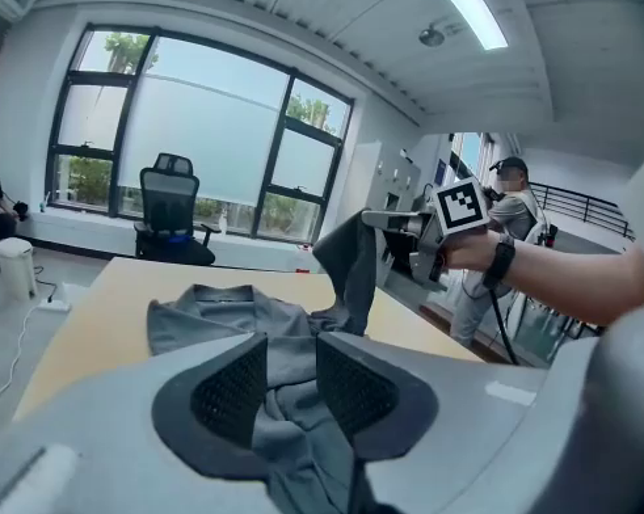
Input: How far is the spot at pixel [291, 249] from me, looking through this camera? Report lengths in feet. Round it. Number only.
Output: 8
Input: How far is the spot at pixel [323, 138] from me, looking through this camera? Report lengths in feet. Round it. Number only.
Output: 7
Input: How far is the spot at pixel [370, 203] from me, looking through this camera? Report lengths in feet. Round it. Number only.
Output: 7
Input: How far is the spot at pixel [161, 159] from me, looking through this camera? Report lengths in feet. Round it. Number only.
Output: 4
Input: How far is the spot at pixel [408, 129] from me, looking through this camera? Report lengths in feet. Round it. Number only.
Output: 9
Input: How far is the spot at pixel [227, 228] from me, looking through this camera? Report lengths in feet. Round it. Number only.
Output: 7
